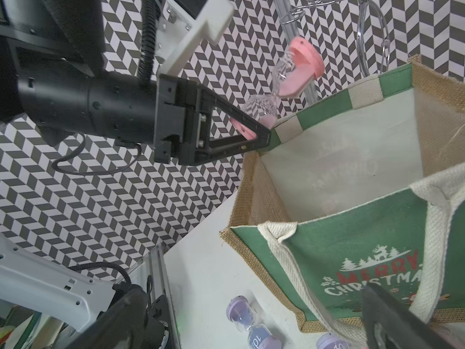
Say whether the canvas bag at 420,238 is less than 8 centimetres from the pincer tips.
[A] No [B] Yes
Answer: A
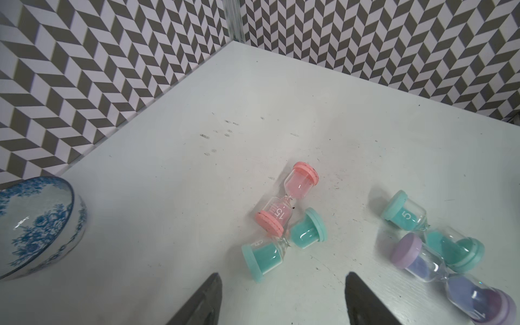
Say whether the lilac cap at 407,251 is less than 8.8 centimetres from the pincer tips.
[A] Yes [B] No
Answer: B
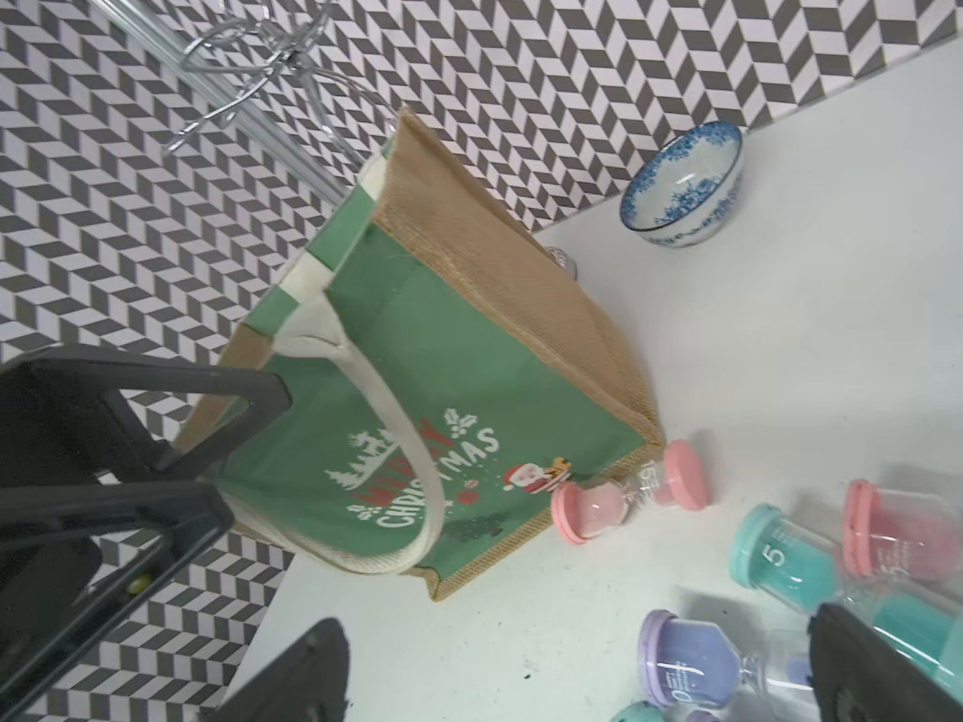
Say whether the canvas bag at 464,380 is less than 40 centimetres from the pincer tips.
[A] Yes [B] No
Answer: A
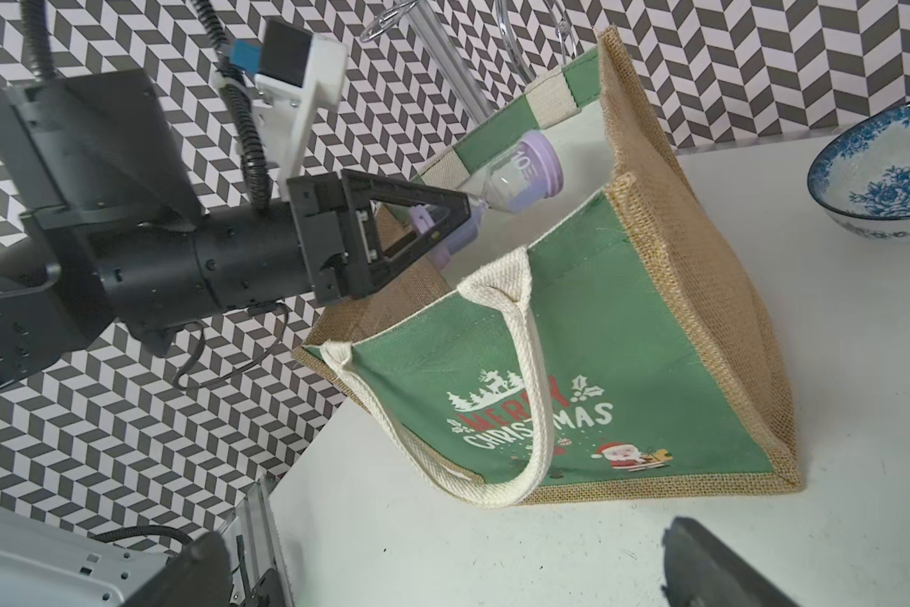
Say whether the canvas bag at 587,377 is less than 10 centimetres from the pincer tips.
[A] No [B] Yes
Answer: A
